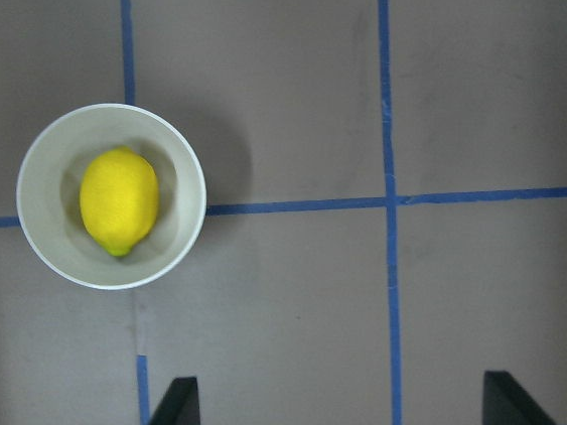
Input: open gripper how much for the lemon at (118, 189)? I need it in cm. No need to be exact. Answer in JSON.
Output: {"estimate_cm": 8}
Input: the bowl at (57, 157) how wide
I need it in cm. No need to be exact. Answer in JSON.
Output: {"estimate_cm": 15}
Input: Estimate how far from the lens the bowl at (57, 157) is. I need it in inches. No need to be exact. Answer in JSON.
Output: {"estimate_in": 16}
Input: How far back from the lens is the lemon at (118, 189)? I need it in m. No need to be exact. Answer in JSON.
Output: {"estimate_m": 0.39}
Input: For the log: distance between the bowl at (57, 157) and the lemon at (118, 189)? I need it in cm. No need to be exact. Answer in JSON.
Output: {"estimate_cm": 6}
